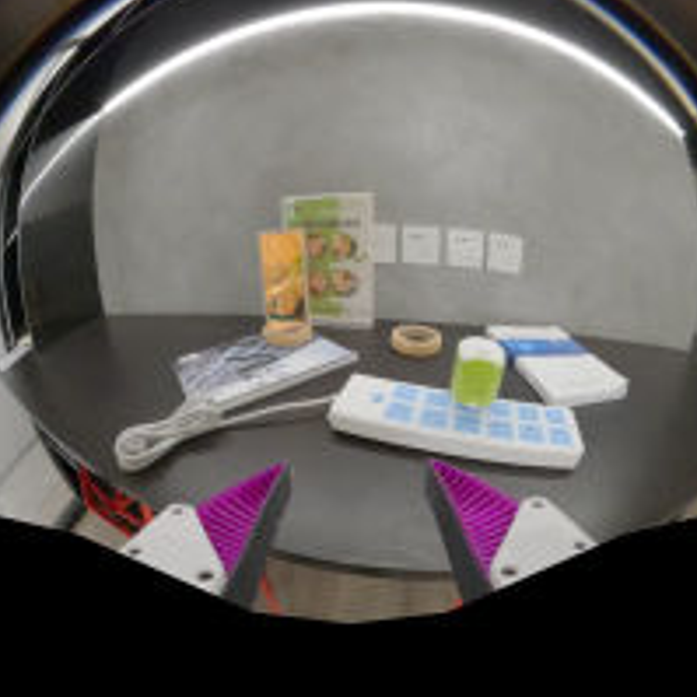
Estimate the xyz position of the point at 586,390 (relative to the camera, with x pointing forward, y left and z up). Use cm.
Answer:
(35.7, -36.2, -6.5)

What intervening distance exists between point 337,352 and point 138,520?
3.372 ft

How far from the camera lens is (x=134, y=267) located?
0.799 meters

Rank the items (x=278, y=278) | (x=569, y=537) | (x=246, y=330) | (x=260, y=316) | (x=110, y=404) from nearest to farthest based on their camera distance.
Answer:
(x=569, y=537), (x=110, y=404), (x=278, y=278), (x=246, y=330), (x=260, y=316)

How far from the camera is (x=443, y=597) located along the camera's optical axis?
2.743 ft

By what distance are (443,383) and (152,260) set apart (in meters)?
0.880

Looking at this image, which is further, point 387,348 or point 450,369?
point 387,348

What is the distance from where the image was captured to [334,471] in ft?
0.949

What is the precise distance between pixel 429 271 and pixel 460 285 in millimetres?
80

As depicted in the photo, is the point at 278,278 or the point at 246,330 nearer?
the point at 278,278

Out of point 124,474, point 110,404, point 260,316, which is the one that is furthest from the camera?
point 260,316

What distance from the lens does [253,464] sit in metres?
0.294

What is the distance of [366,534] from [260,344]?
0.417 meters

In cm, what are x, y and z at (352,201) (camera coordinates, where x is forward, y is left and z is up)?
(58.7, -0.7, 30.6)

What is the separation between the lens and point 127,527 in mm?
742

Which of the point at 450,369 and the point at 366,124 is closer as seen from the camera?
the point at 450,369

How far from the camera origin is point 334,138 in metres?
0.568

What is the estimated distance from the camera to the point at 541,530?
0.071 m

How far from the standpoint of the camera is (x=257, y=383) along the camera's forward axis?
16.87 inches

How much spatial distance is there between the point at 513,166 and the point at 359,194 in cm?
35.9

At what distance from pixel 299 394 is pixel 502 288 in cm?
51.3

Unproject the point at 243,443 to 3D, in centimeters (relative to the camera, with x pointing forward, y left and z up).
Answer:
(32.6, 12.1, -10.9)

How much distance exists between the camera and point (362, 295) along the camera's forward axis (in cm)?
64.7
